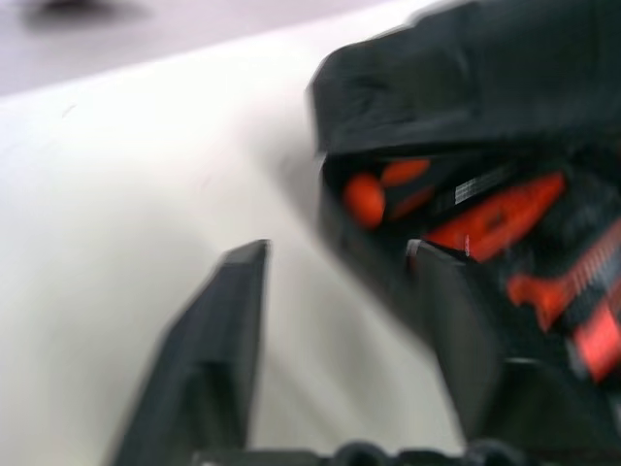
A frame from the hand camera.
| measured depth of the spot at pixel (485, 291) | 7 centimeters |
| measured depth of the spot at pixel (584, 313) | 14 centimeters |
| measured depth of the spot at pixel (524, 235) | 16 centimeters |
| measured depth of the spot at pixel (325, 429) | 11 centimeters |
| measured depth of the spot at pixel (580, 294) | 14 centimeters |
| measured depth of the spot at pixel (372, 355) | 13 centimeters |
